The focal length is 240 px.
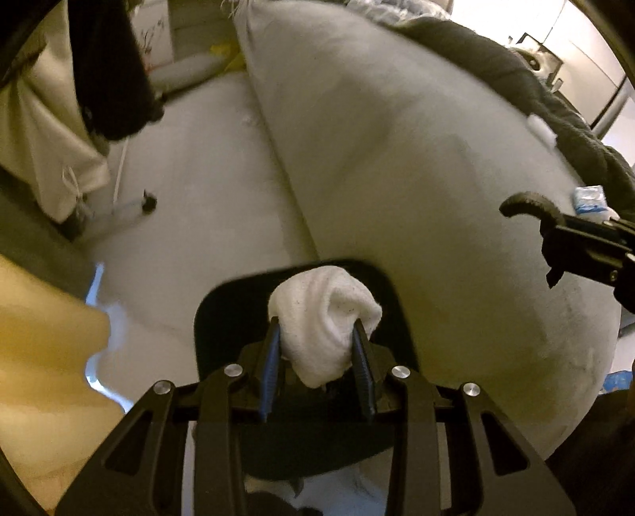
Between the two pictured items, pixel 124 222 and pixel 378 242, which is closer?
pixel 378 242

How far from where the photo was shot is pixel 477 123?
18.2cm

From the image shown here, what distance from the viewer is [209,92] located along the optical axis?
2.660 feet

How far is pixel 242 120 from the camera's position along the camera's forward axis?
2.436ft

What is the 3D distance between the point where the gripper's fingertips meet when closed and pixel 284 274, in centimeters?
12.6

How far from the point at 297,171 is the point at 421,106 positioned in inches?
12.50

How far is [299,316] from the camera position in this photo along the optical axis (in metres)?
0.106

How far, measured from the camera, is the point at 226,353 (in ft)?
0.690

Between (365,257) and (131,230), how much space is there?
2.008ft

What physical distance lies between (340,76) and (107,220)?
0.706 metres

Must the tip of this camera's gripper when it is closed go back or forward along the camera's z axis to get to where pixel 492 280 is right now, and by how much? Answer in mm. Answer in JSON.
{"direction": "forward", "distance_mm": 22}

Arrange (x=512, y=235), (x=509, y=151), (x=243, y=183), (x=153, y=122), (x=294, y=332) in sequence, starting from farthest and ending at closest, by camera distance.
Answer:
(x=243, y=183) > (x=153, y=122) > (x=509, y=151) > (x=512, y=235) > (x=294, y=332)

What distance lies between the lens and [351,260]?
27.0cm

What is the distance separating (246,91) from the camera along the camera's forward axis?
82.7 centimetres

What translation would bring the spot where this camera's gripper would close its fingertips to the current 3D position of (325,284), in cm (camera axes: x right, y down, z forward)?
(0.5, -2.5, -2.1)

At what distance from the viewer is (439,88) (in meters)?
0.206

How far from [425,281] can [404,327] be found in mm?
66

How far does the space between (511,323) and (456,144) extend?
15.9 cm

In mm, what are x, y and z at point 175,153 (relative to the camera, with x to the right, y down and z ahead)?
(-458, -361, 648)

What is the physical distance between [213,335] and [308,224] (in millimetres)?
319

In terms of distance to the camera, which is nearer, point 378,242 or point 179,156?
point 378,242

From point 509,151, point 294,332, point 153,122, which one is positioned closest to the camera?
point 294,332

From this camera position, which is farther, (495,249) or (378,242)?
(378,242)

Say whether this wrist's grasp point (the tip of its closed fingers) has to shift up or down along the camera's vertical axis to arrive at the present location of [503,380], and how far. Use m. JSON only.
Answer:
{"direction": "down", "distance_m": 0.061}

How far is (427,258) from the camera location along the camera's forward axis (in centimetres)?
21.1

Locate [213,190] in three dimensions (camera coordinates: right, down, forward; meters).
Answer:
(-0.277, -0.199, 0.608)

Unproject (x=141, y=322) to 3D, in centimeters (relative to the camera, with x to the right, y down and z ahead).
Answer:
(-40.0, 13.7, 44.9)
